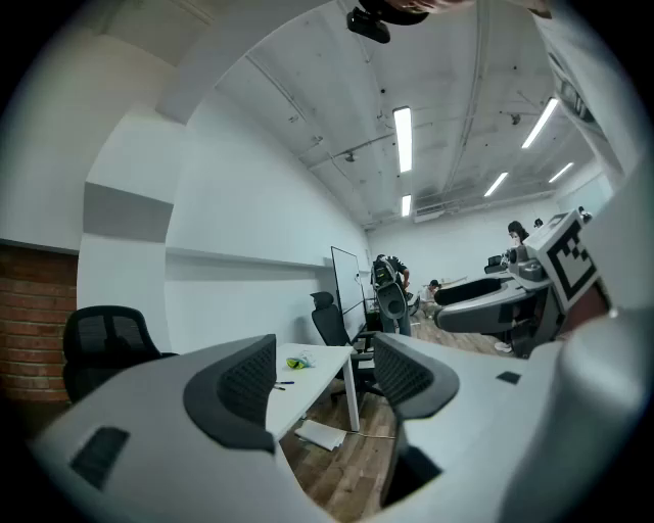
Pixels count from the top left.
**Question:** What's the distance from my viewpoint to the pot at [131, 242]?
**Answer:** I'd need a view that shows the pot, and this one doesn't.

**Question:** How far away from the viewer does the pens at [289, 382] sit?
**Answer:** Around 0.61 metres.

